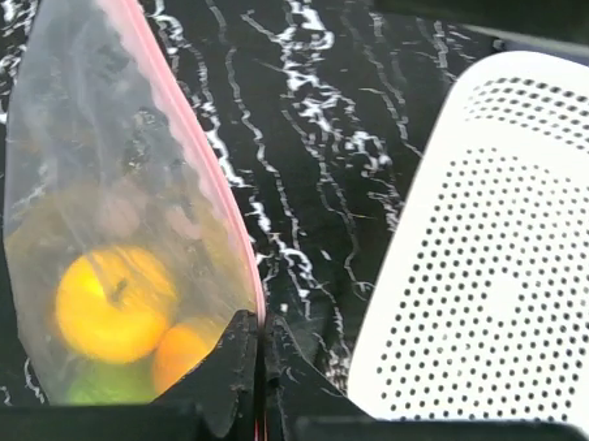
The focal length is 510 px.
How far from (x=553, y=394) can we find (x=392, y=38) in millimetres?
363

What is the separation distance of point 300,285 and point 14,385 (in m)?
0.249

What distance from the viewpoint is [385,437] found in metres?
0.032

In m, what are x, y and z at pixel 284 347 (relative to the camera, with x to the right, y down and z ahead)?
(-0.002, 0.028, 0.109)

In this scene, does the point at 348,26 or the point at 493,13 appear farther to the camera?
the point at 348,26

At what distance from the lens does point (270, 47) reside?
19.87 inches

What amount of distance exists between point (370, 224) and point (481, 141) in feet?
0.446

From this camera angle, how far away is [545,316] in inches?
17.62

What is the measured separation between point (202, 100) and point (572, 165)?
1.157 ft

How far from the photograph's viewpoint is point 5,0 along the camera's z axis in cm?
49.2

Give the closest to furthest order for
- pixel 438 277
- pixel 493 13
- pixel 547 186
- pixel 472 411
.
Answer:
pixel 493 13
pixel 472 411
pixel 438 277
pixel 547 186

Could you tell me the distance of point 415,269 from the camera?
0.452 meters

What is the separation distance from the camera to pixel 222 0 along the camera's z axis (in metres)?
0.515

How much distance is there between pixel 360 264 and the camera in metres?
0.450

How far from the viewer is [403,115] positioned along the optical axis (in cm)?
49.7

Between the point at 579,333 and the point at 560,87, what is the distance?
8.31 inches

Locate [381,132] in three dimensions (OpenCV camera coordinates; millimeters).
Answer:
(81, -83, 490)

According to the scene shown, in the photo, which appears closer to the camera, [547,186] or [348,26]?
[547,186]

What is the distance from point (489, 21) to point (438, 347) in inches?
12.85

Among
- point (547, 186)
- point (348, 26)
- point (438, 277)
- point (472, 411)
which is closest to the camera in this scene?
point (472, 411)

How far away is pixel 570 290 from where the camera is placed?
1.510ft

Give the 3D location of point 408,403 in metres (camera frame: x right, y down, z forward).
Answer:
(0.094, 0.153, 0.416)

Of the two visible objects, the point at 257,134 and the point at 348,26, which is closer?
the point at 257,134
